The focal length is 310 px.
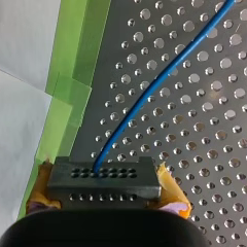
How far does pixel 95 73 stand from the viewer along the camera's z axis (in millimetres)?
311

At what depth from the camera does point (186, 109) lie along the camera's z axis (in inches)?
11.53

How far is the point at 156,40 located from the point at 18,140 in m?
0.200

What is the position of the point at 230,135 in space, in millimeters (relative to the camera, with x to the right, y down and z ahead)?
(95, 11, 287)

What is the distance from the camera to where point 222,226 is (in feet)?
1.021

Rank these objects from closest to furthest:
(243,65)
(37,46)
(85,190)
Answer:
(85,190) < (243,65) < (37,46)

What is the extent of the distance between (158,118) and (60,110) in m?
0.108

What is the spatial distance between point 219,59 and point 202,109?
0.151 ft

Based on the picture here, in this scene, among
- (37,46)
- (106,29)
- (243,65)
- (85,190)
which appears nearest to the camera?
(85,190)

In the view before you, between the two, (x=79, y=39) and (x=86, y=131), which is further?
(x=86, y=131)

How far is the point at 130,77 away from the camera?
0.303 m

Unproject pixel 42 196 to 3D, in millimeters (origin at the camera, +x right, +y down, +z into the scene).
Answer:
(-31, 28, 115)

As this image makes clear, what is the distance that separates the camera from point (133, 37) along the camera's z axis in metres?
0.291

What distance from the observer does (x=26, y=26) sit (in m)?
0.322

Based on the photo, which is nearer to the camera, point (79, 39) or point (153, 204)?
point (153, 204)

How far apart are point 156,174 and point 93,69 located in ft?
0.678

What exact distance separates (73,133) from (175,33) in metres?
0.146

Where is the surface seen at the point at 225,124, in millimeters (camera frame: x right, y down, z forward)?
(91, 2, 286)

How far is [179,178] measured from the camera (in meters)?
0.315

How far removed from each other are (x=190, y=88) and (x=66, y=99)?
0.129m

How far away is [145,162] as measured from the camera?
0.131 m

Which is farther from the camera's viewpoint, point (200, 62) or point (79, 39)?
point (79, 39)

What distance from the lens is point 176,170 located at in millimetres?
310
